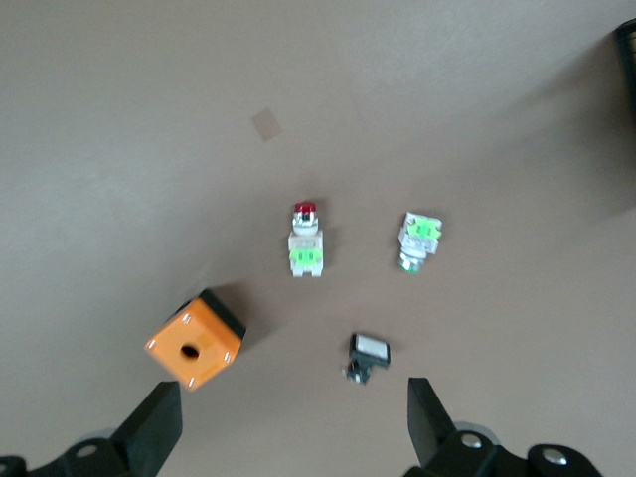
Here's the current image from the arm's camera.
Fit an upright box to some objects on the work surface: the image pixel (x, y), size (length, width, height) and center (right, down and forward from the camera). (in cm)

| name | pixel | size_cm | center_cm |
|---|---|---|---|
| black object | [366, 352] | [6.3, 4.9, 3.3] | [5.7, 15.4, 47.9] |

